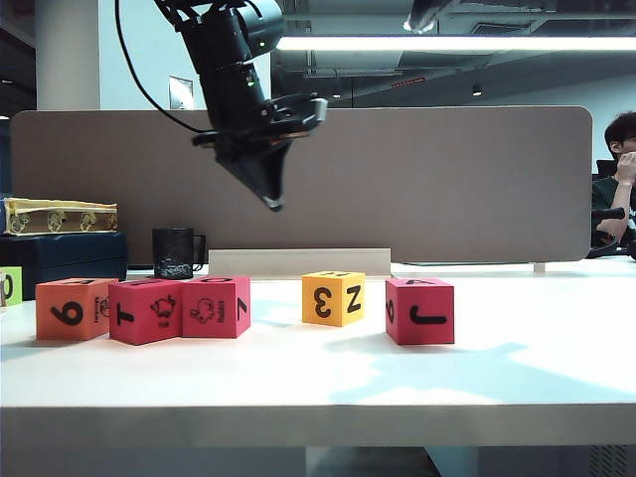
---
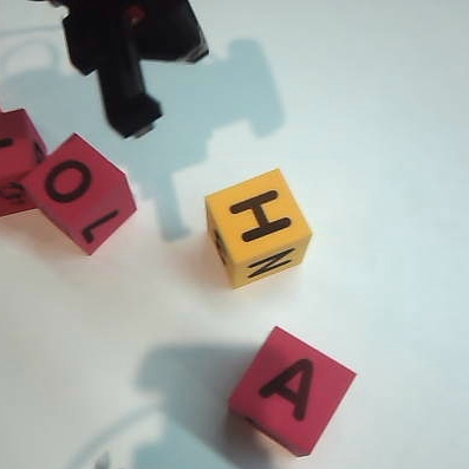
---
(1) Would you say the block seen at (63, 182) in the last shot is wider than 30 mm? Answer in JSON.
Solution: {"value": true}
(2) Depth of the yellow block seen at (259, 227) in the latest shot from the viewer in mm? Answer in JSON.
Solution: {"value_mm": 325}
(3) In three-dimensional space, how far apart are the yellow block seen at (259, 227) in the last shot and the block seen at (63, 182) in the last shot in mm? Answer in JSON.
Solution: {"value_mm": 130}
